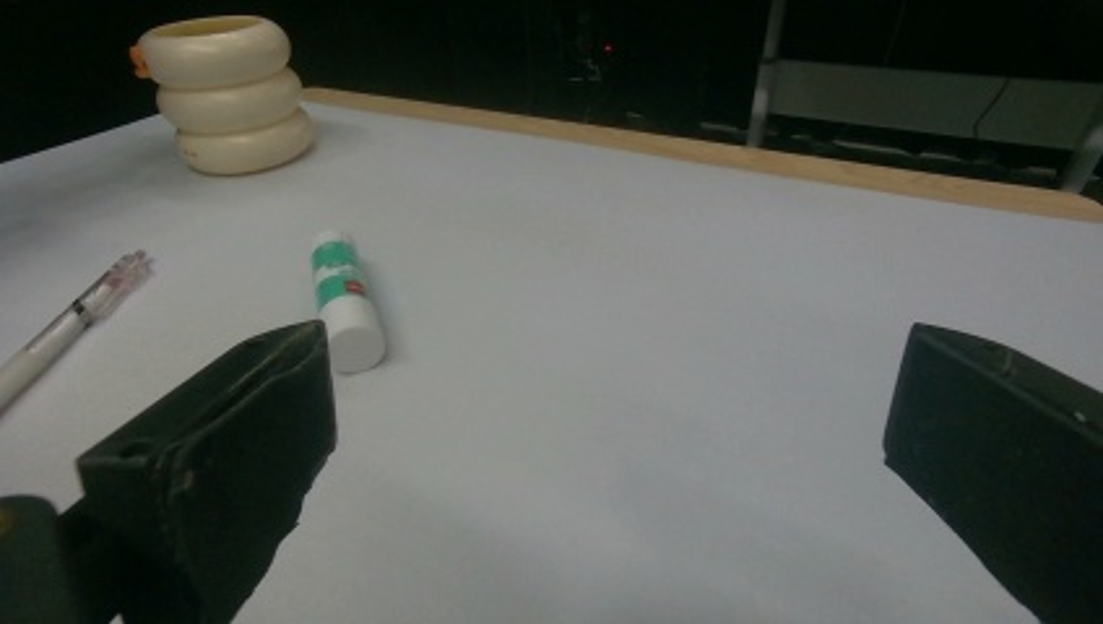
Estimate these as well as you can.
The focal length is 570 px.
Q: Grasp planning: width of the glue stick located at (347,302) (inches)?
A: My estimate is 1 inch.
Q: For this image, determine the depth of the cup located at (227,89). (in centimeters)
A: It's about 40 centimeters away.
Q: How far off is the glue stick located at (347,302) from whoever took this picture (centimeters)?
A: I'd estimate 25 centimeters.
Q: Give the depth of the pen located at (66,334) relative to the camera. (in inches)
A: The camera is 11 inches from the pen located at (66,334).
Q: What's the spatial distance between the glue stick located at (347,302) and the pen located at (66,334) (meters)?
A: About 0.15 meters.
